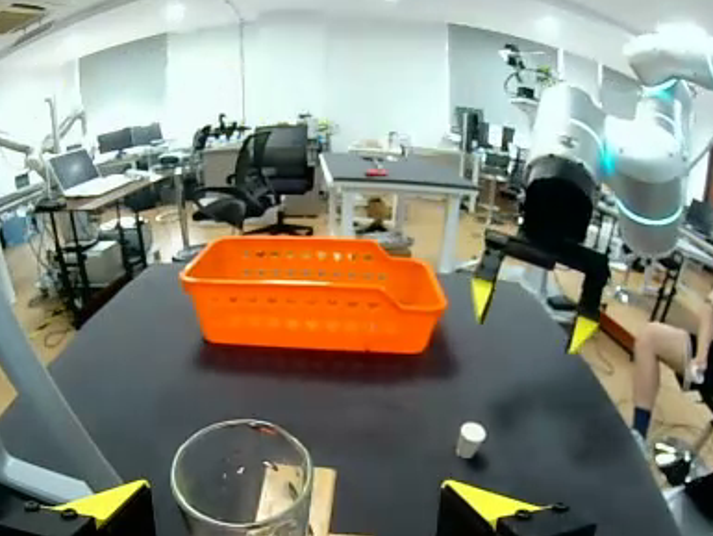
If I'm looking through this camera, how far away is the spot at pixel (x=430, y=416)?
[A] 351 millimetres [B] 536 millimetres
A
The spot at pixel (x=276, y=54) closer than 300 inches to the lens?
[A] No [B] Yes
B
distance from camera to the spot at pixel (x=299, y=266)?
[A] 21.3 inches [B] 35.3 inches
A
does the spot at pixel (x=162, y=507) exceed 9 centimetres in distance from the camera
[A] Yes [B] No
A
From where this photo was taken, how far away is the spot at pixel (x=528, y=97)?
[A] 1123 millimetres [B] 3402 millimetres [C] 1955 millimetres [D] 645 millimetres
C
